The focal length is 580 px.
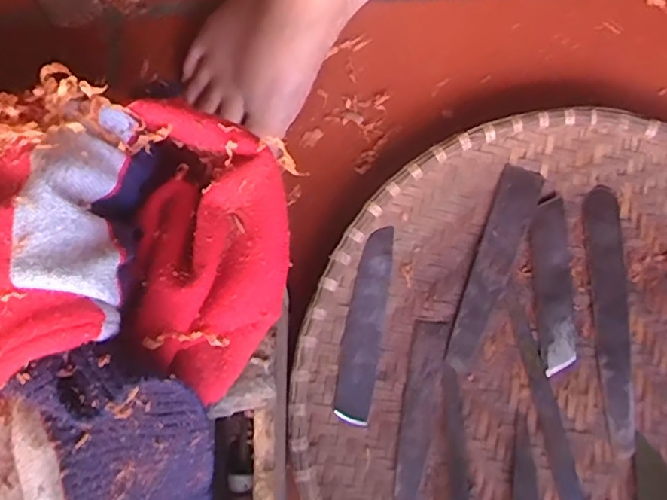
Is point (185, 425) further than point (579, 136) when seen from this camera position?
No

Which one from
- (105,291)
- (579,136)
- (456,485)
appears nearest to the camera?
(105,291)

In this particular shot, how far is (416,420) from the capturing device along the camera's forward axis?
12.92 inches

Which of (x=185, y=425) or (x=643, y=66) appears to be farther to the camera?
(x=643, y=66)

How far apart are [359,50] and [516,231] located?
0.157 metres

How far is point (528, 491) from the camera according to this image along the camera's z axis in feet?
1.082

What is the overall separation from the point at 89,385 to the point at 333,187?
223 millimetres

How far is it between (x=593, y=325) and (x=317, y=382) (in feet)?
0.558

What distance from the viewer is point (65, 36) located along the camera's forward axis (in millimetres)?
380

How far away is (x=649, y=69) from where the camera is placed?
385 millimetres

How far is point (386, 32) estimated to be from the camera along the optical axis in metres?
0.387

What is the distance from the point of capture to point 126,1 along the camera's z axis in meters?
0.387

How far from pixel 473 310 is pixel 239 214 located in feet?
0.614

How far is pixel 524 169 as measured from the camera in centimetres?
36.0

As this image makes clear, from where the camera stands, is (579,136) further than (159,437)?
Yes

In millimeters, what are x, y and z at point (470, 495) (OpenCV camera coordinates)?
(76, 136, 320)

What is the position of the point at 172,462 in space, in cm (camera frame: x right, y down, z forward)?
(-5.4, 7.1, 19.3)

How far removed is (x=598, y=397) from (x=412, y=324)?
11.5 centimetres

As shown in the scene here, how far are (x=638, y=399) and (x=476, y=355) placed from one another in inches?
3.55

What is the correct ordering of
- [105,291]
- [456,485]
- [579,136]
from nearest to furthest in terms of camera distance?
[105,291]
[456,485]
[579,136]

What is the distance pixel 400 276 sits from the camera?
347mm

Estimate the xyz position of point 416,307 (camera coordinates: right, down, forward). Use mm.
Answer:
(50, 35, 347)

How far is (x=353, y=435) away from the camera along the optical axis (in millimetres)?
327
